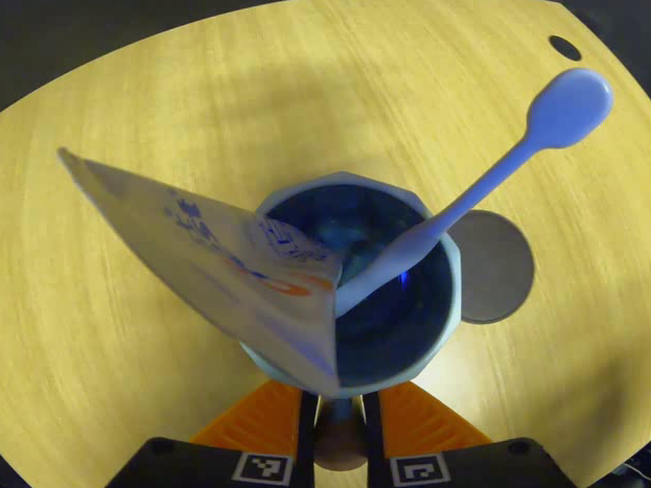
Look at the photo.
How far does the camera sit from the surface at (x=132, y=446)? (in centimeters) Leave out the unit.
19.2
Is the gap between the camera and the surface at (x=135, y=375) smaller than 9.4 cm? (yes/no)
no
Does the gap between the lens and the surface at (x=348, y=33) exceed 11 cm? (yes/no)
yes
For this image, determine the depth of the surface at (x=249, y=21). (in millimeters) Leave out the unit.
270
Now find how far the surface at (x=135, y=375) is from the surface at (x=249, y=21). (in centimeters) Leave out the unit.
39.1
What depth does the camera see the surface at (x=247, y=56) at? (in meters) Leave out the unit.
0.259
